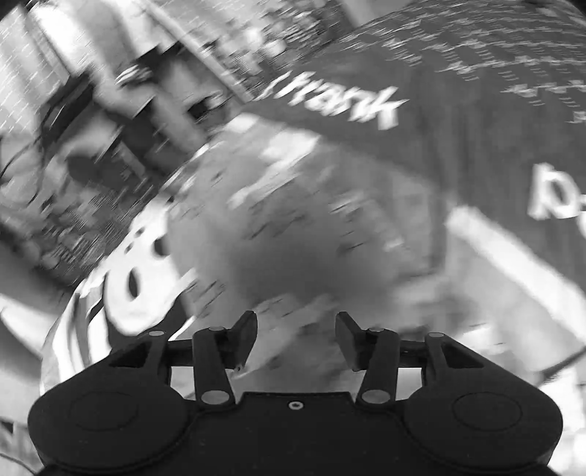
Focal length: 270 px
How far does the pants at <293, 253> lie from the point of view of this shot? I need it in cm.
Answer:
23.5 cm.
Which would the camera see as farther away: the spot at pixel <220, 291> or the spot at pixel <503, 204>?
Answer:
The spot at pixel <220, 291>.
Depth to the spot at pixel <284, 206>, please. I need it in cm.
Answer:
25.8 cm.
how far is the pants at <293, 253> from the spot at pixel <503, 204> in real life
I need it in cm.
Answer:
18.6 cm.
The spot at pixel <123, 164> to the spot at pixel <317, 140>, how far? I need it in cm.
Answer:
22.4 cm.
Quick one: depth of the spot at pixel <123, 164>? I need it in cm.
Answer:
23.4 cm.
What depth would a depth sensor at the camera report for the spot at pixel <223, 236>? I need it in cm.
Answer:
27.8 cm.
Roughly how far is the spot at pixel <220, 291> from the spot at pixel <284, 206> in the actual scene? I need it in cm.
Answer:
10.0 cm.
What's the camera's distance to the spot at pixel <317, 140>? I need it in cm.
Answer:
31.1 cm.
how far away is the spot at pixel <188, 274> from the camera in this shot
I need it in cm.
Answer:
27.2 cm.
